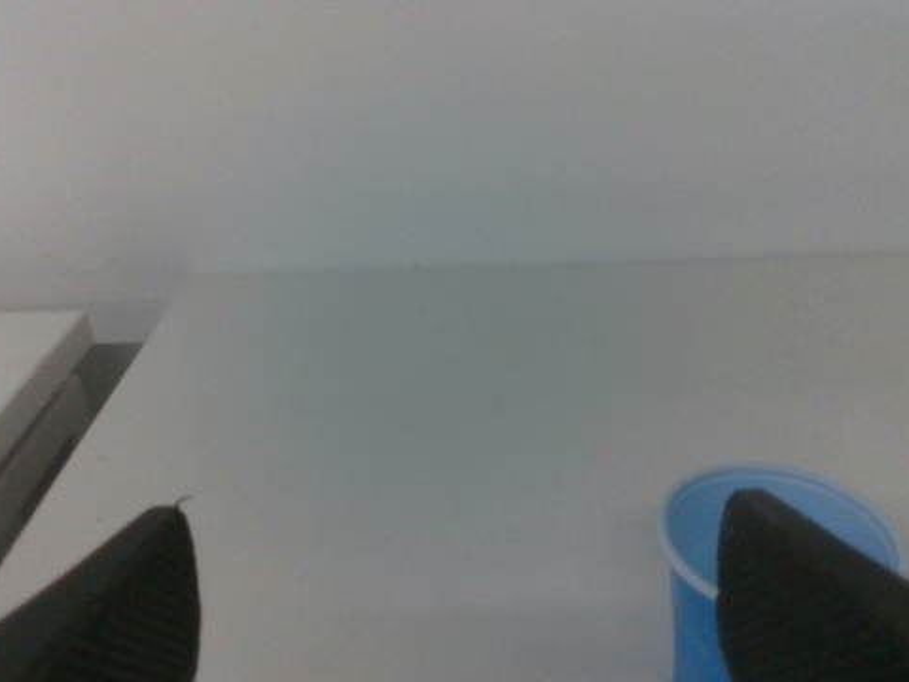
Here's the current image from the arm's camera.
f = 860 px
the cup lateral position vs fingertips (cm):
13 to the right
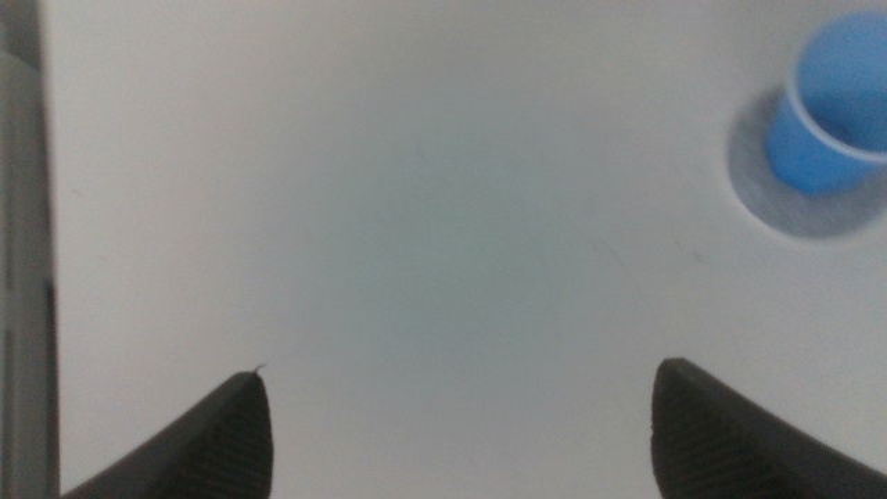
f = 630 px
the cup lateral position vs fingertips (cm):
16 to the right
